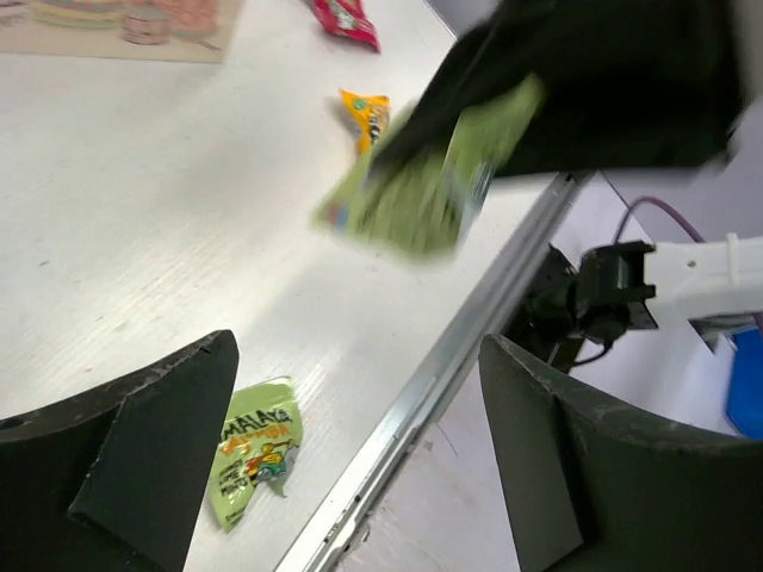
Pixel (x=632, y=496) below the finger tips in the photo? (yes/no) Yes.
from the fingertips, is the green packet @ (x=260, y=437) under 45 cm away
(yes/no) yes
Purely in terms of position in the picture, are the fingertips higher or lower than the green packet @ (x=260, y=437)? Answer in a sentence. In the picture, the fingertips appear higher than the green packet @ (x=260, y=437).
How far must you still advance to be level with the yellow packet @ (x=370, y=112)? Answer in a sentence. Moving straight along its axis, the tool tip reaches the level of the yellow packet @ (x=370, y=112) after 35.5 cm.
